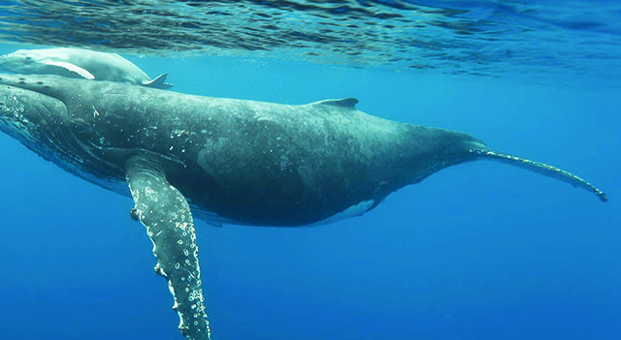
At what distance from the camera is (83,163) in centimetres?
698

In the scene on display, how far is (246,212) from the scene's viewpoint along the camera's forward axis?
7484 mm

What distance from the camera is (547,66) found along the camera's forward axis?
2502 cm

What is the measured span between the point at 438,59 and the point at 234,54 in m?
13.0

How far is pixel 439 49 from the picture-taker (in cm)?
2075

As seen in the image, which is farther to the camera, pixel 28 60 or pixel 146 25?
pixel 146 25

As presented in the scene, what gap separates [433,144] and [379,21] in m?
6.67

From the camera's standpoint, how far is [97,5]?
13.2 m

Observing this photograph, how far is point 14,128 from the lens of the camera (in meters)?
6.89

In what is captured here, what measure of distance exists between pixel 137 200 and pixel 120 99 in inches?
81.1

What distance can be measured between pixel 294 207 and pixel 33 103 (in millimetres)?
4506

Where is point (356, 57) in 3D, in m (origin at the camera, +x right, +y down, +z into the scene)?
(2.78, -6.80, 25.89)

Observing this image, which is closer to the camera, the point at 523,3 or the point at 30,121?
the point at 30,121

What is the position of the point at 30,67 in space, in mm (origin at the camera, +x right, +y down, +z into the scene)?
(-6559, -2410, 10047)

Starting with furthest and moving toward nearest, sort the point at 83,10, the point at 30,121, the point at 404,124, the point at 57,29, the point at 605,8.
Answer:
the point at 57,29
the point at 83,10
the point at 605,8
the point at 404,124
the point at 30,121

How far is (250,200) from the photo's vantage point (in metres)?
7.23

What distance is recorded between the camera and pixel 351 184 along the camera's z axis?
830cm

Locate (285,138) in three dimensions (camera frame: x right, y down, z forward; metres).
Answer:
(-0.42, -0.54, 7.29)

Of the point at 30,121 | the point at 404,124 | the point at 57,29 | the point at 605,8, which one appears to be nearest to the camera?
the point at 30,121

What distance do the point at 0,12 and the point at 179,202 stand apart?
14.3m

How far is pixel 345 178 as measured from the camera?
8.14m

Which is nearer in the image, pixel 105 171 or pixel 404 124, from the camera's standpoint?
pixel 105 171

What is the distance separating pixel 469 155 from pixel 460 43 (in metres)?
10.2
